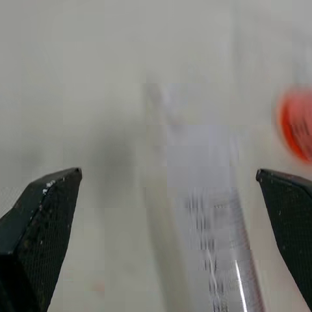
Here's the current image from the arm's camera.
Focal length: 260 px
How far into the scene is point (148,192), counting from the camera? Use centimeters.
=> Roughly 12.4cm
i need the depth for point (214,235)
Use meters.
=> Roughly 0.127m
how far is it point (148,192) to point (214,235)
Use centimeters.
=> Roughly 3.9cm
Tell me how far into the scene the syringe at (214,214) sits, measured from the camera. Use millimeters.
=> Roughly 129mm
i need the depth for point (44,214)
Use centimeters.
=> Roughly 6.6cm
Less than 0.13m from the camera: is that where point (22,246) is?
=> Yes
